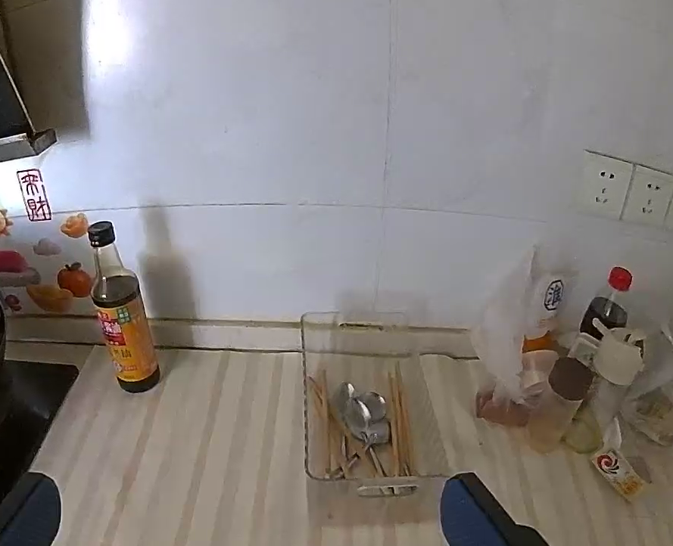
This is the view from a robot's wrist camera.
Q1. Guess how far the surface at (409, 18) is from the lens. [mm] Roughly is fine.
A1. 443 millimeters

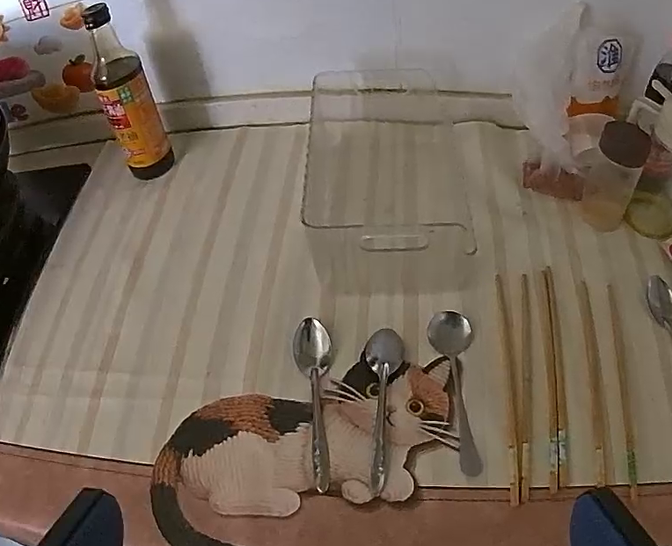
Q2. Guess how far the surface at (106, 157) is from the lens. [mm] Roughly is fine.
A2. 694 millimeters

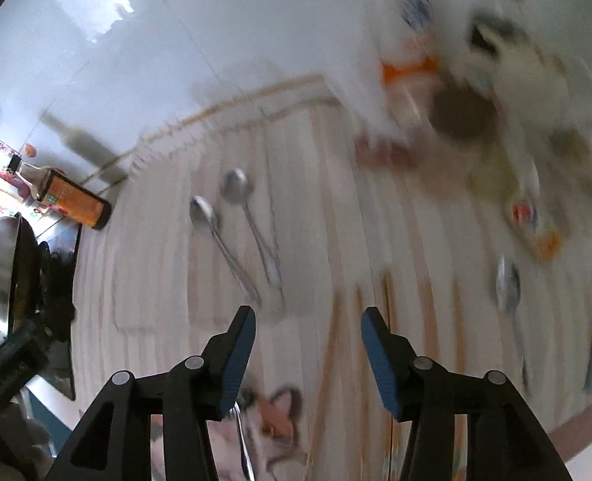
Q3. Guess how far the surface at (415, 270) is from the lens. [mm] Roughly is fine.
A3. 202 millimeters

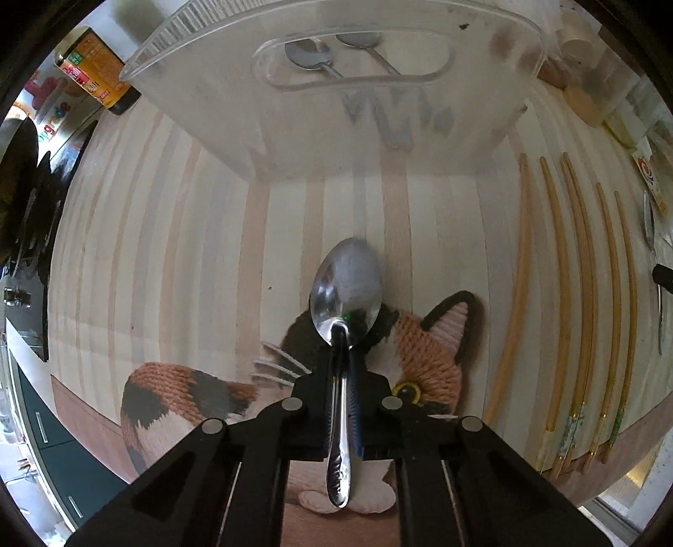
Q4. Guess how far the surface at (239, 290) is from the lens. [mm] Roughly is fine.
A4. 138 millimeters

